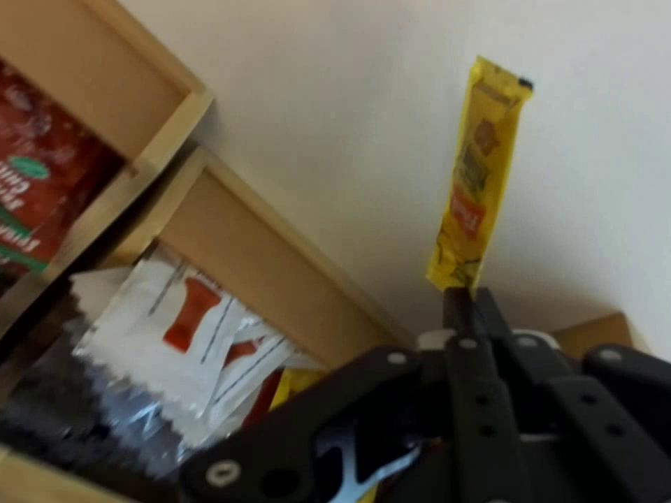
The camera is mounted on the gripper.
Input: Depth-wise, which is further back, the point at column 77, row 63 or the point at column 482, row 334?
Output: the point at column 77, row 63
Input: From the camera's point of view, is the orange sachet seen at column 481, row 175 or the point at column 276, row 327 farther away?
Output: the point at column 276, row 327
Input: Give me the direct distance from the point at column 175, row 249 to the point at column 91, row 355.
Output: 45 millimeters
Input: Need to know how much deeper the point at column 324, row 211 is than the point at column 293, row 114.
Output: 30 millimeters
